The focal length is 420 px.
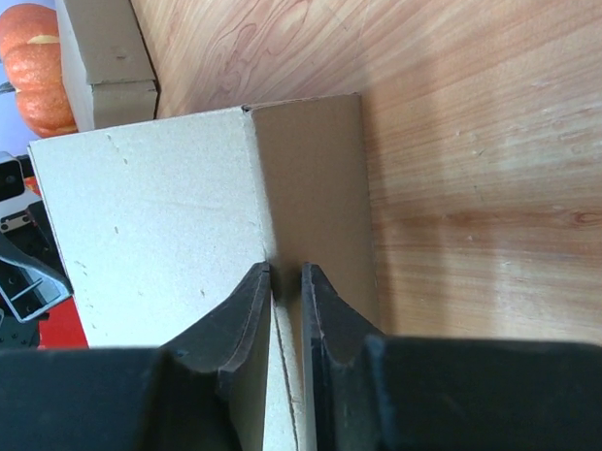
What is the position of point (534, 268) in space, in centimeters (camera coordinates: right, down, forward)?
(7.0, 1.3, 12.6)

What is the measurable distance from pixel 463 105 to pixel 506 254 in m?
0.05

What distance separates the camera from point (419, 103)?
146 mm

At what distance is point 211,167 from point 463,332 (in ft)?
0.36

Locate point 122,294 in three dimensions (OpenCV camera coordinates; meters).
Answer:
(-0.106, 0.041, 0.244)

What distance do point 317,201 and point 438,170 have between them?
0.143 ft

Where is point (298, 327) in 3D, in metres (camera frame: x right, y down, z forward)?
(-0.001, 0.036, 0.149)

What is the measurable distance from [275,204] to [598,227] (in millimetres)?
89

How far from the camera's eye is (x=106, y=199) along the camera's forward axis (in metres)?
0.22

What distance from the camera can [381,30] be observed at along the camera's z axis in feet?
0.50

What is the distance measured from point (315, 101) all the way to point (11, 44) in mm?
672

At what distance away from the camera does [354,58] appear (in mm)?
168

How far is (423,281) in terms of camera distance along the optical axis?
0.17 metres

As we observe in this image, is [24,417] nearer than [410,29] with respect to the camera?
Yes

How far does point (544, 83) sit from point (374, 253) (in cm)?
9.8

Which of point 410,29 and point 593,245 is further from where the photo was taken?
point 410,29

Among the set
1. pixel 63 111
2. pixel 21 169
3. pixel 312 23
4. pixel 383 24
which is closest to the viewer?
pixel 383 24

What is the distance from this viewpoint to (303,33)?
191 millimetres

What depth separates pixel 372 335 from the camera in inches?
3.33

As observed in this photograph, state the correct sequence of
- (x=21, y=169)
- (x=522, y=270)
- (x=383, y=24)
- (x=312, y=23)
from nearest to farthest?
(x=522, y=270)
(x=383, y=24)
(x=312, y=23)
(x=21, y=169)

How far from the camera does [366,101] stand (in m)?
0.17

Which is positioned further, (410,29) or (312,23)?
(312,23)

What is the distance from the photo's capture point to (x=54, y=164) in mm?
255
